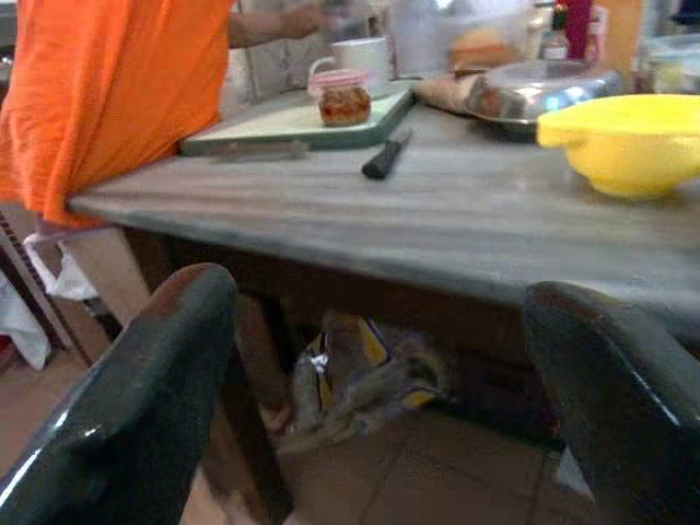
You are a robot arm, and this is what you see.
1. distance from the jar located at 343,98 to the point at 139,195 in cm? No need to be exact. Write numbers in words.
Twenty-five centimetres.
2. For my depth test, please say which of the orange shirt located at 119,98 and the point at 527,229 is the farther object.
The orange shirt located at 119,98.
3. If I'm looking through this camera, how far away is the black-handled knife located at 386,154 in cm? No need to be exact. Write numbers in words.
Forty-five centimetres.
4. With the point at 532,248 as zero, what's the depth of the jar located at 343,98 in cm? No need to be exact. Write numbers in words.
Twenty-five centimetres.
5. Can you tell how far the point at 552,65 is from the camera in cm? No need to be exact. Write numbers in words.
Fifty centimetres.
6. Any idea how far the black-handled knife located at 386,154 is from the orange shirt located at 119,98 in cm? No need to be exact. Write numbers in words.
Thirty-five centimetres.
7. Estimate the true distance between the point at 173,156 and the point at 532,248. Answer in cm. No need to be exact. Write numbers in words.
Fifty centimetres.
